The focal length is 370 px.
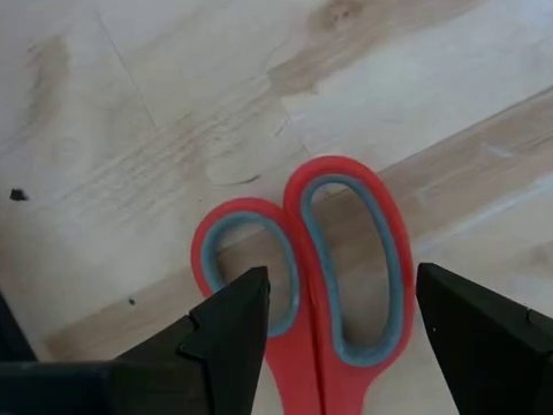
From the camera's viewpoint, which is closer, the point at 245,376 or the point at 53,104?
the point at 245,376

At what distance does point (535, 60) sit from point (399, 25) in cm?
4.6

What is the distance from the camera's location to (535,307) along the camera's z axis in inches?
4.79

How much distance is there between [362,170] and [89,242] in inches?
4.01

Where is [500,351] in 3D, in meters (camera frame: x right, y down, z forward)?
(0.041, 0.026, 0.064)

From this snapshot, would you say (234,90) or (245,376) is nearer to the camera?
(245,376)

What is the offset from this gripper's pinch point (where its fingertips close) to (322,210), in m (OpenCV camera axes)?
(-0.004, -0.019, 0.014)

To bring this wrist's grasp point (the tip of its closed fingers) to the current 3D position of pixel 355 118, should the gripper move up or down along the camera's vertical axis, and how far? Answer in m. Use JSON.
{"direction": "up", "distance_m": 0.050}

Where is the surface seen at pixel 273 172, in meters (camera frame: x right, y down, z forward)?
(-0.001, -0.012, 0.130)

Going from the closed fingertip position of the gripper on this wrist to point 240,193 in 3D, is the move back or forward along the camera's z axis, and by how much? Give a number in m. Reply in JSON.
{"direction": "forward", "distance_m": 0.024}

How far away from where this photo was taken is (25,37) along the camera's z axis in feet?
0.451

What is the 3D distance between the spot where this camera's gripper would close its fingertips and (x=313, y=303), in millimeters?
19

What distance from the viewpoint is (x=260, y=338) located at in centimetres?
9.4

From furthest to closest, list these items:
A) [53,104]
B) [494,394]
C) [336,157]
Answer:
[53,104], [336,157], [494,394]

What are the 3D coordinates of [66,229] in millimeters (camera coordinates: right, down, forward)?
(-77, 8, 142)

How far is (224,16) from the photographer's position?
5.02 inches

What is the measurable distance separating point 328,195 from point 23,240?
114 mm

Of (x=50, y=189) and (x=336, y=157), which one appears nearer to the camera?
(x=336, y=157)

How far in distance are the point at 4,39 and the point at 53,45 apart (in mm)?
18

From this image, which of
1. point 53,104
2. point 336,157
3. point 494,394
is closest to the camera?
point 494,394

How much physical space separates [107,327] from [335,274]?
0.088 metres

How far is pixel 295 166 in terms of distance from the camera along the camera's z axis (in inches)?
5.07

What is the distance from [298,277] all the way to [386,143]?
0.176 ft

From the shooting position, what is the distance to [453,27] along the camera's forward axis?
0.118 metres

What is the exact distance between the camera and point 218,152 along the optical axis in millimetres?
132

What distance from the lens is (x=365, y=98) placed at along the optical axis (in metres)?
0.124

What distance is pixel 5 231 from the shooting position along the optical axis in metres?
0.146
